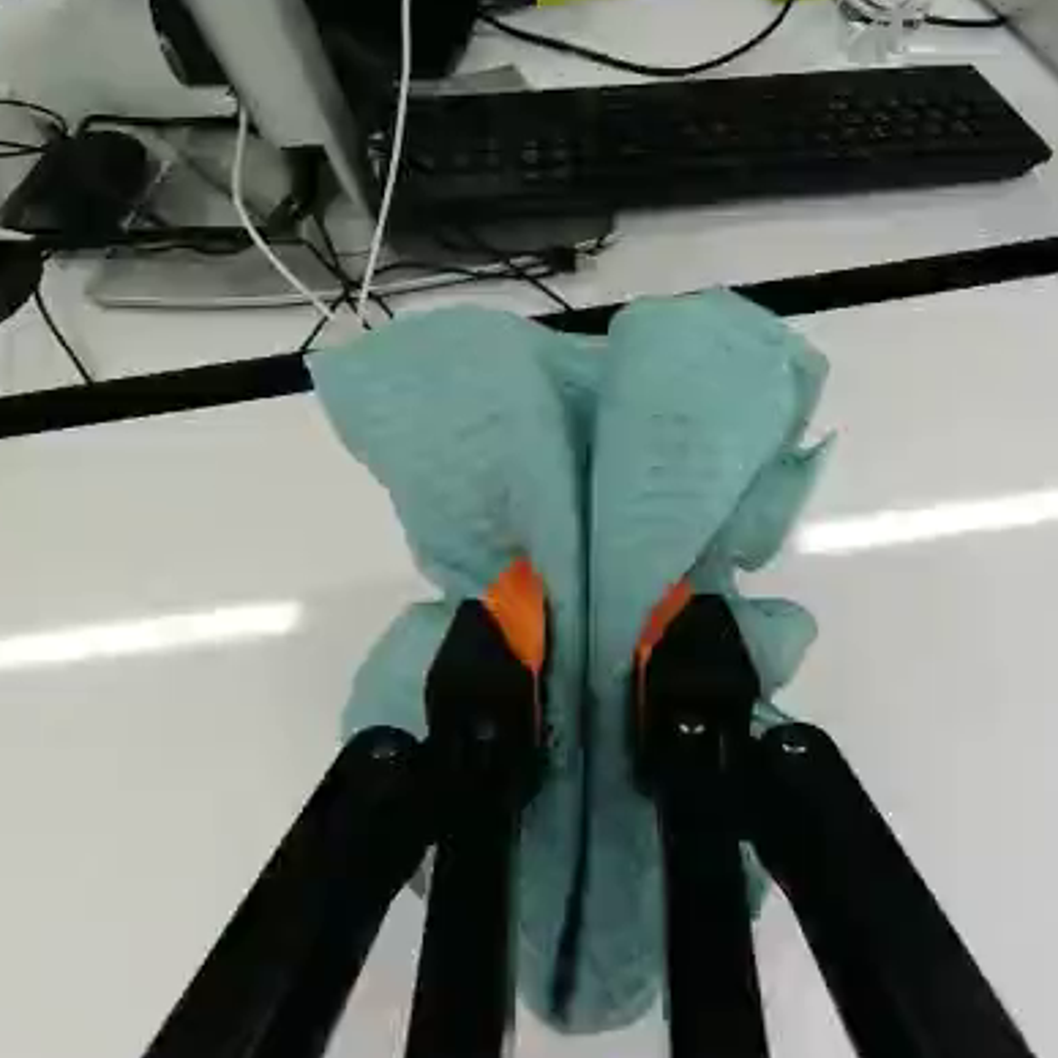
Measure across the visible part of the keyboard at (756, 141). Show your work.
Physical span ≈ 41.5 cm
Edge pixels: (404, 163), (1030, 125)
Apparent span = √((1030 − 404)² + (163 − 125)²) = 627 px
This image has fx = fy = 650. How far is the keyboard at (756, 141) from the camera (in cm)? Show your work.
Depth = focal length × physical span / apparent span = 650 × 41.5 / 627 = 43.0 cm
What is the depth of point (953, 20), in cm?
52.1
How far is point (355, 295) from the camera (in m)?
0.398
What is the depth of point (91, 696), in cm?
30.1
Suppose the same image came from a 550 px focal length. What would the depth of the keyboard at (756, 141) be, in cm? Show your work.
Depth = focal length × physical span / apparent span = 550 × 41.5 / 627 = 36.4 cm
